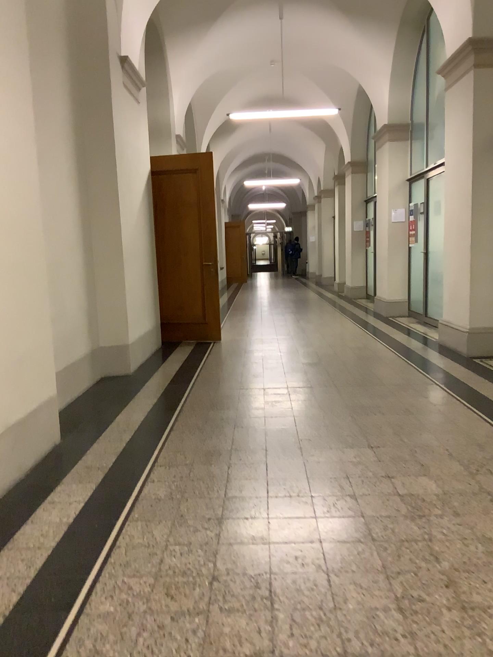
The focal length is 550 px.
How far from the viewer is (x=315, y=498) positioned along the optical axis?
2475mm

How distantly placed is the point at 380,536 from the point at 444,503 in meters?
0.43

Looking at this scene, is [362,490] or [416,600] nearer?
[416,600]

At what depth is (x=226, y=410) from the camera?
12.6 feet

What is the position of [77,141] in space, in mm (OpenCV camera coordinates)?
(-1509, -1615, 4883)

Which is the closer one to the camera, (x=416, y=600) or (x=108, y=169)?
(x=416, y=600)

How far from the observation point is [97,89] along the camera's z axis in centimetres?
495

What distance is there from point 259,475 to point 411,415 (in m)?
1.35

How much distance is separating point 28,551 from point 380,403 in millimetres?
2589

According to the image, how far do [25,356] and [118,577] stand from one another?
4.59 feet

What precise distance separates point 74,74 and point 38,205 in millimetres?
2193

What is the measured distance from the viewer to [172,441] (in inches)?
129

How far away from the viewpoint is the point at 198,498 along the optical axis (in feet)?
8.27

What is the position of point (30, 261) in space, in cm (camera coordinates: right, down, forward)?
(-116, -32, 295)

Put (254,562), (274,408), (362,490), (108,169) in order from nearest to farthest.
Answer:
(254,562) < (362,490) < (274,408) < (108,169)

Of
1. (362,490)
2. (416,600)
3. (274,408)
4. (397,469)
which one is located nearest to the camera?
(416,600)

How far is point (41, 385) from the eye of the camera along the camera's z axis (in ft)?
9.86

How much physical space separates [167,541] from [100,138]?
3926mm

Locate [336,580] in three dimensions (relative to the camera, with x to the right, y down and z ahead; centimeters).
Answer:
(31, 88, 185)

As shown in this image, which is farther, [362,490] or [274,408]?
[274,408]

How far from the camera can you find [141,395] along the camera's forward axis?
4336 mm

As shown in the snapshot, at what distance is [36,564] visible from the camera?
201 cm

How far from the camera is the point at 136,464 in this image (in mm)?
2928
